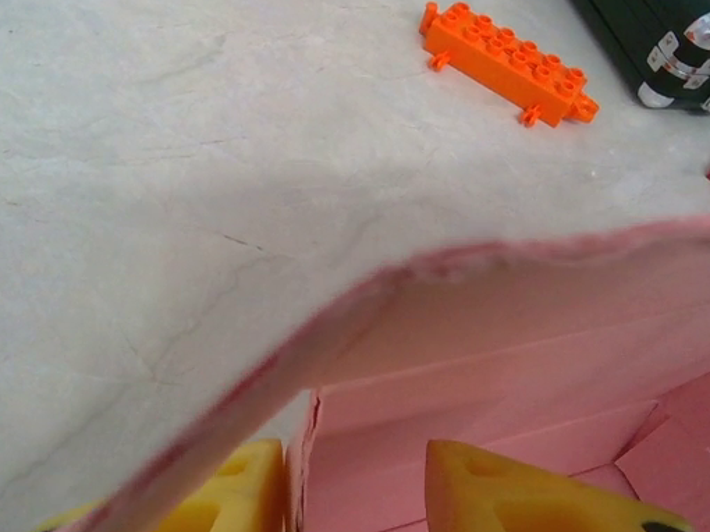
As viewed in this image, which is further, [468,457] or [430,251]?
[430,251]

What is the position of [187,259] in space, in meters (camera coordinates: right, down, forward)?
(-0.070, -0.003, 0.227)

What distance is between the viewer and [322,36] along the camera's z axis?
0.326 m

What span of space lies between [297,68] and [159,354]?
0.181 m

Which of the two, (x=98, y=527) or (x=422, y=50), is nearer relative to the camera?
(x=98, y=527)

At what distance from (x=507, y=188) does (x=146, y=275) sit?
0.605ft

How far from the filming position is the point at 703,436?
18.3 cm

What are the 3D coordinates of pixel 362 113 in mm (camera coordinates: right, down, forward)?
(4, -83, 297)

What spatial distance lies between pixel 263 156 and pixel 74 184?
8.5 cm

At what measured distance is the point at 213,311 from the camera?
0.217 meters

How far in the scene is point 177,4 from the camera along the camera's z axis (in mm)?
314

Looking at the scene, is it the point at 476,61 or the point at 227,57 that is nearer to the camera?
the point at 227,57

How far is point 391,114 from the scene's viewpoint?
0.989 feet

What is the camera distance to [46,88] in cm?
26.0

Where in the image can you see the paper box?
[540,333]

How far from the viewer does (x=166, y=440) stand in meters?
0.187

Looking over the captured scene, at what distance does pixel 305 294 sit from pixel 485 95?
18.1cm

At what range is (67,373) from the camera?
19.2 centimetres
